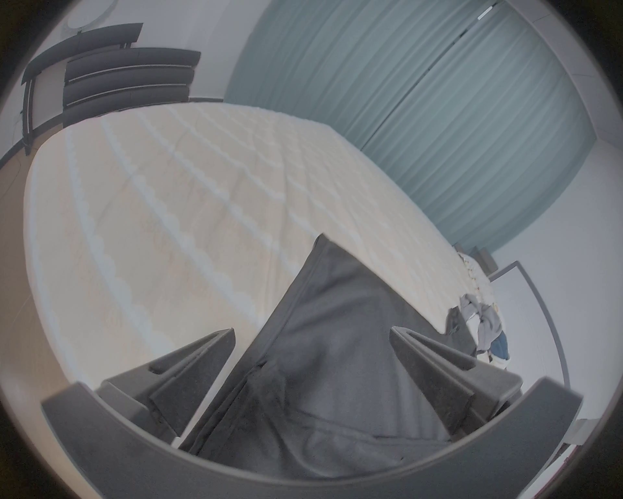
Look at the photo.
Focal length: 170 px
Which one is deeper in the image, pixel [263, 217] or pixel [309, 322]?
Pixel [263, 217]
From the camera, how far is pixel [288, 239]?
22.6 cm
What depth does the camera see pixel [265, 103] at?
135.6 cm
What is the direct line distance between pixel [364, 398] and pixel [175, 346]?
19.3 cm
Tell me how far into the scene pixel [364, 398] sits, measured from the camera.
14.4 cm
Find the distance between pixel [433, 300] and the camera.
37.8 cm
